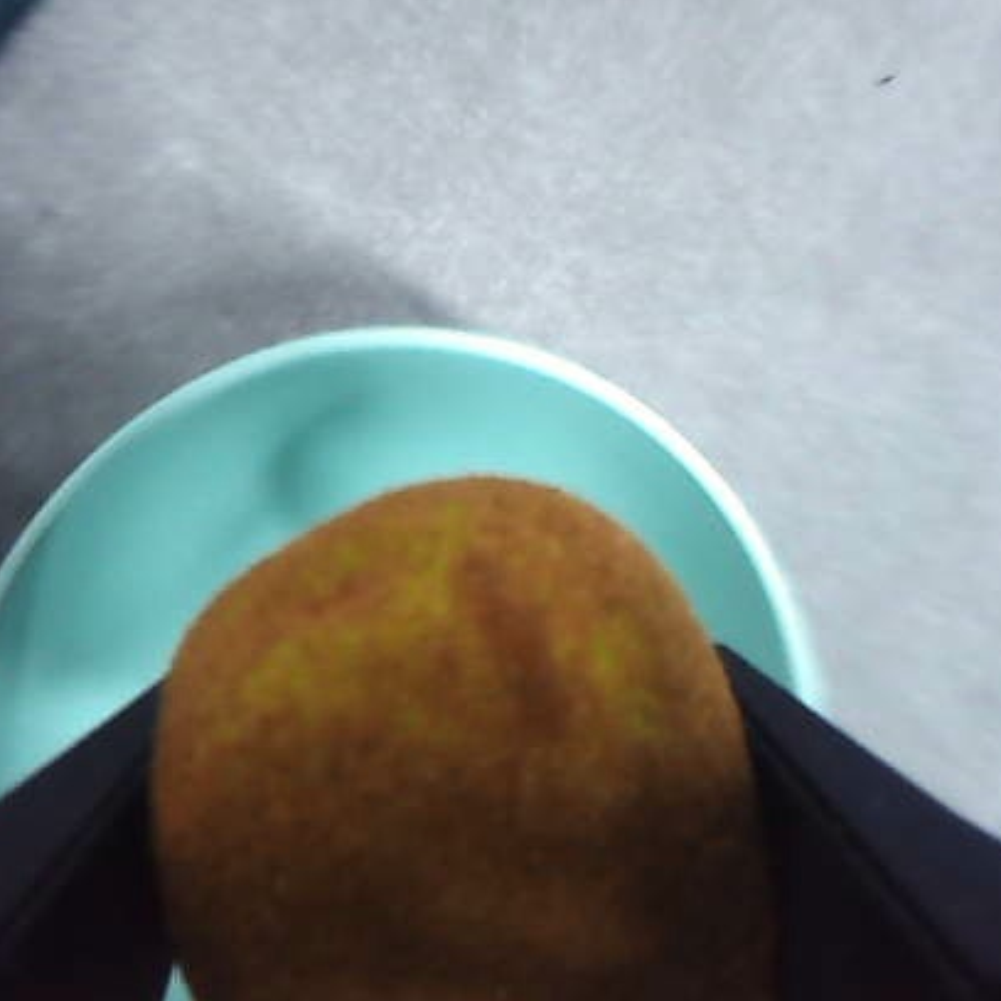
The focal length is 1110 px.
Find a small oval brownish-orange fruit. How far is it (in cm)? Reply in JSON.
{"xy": [456, 780], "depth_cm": 8.1}
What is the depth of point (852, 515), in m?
0.236
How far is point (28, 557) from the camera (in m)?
0.153
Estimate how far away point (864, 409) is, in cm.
24.0
